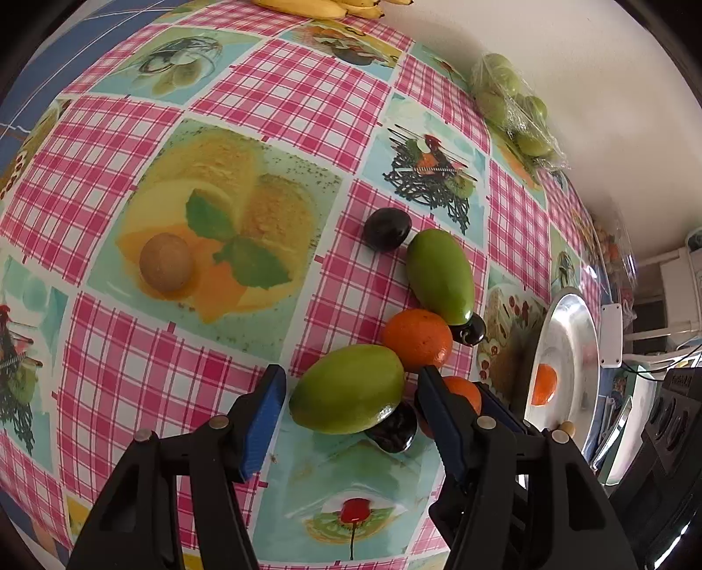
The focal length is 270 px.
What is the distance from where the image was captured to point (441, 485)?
151 mm

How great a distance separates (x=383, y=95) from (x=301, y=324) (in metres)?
0.203

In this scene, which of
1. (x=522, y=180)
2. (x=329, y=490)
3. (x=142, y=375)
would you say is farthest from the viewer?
(x=522, y=180)

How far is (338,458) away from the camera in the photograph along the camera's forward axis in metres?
0.128

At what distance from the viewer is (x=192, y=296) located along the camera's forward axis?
0.369 feet

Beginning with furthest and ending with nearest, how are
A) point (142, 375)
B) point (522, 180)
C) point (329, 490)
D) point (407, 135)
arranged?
point (522, 180) > point (407, 135) > point (329, 490) > point (142, 375)

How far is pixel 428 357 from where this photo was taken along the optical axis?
124 mm

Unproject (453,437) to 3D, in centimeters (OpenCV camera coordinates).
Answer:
(3.3, 4.4, 7.4)

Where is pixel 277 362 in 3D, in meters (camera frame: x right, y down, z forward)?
(-0.035, 0.030, 0.125)

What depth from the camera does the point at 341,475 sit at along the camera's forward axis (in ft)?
0.417

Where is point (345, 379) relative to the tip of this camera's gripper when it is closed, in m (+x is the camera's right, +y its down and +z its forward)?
(-0.001, -0.003, -0.025)

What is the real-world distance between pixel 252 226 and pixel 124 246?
7.2 cm

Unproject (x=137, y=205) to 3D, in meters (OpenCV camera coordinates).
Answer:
(-0.112, -0.051, 0.103)

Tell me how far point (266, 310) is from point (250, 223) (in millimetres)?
46

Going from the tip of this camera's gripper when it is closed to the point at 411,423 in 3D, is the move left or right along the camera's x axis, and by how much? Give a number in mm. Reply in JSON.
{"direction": "right", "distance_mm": 32}

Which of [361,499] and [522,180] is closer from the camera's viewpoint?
[361,499]

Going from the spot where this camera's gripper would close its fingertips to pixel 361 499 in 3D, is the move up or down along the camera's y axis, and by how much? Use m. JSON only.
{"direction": "down", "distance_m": 0.082}

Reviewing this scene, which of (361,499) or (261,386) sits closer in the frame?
(261,386)

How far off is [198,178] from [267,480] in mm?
164

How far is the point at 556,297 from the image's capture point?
0.186 m

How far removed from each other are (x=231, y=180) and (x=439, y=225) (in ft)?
0.459

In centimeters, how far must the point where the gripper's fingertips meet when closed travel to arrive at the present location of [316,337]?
2.4

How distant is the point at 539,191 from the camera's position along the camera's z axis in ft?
0.876

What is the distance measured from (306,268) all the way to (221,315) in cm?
4.9

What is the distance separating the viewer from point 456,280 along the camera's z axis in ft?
0.442

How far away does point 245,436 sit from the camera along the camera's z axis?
0.232 feet

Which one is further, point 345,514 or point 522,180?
point 522,180
